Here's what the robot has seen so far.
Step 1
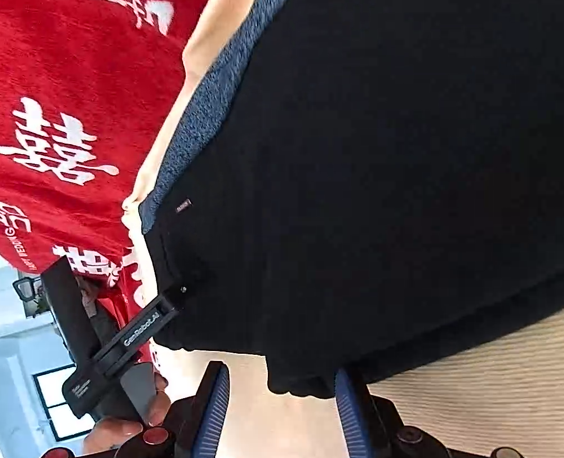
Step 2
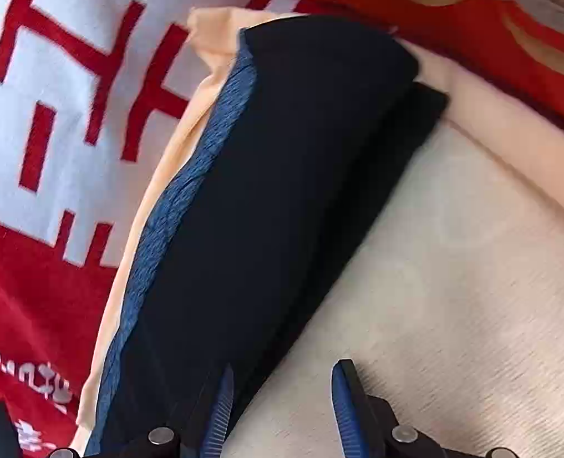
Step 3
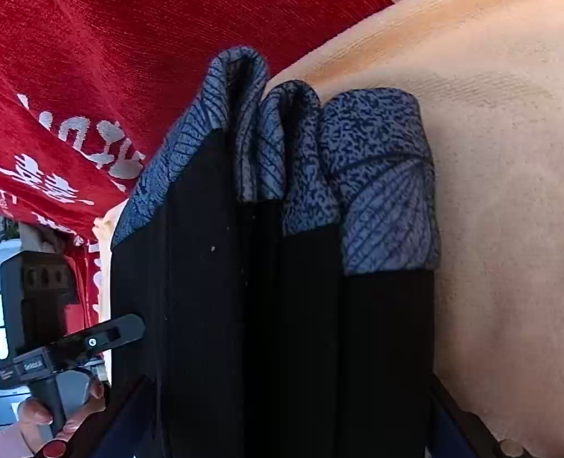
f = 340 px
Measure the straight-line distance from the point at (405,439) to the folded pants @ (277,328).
4.9 cm

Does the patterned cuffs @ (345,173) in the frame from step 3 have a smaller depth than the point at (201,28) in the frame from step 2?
Yes

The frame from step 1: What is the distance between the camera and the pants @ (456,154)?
9.9 cm

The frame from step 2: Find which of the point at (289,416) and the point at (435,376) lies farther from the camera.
The point at (289,416)

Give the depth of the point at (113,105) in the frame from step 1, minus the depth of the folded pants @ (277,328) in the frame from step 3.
25.7 cm

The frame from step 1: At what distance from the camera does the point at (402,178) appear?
11.7 cm

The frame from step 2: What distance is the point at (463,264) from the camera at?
10.5 cm

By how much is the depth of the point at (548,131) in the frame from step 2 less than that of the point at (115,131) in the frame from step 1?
31.3 cm

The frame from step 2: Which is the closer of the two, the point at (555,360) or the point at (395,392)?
The point at (555,360)

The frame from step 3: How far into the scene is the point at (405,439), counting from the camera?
7.7 cm

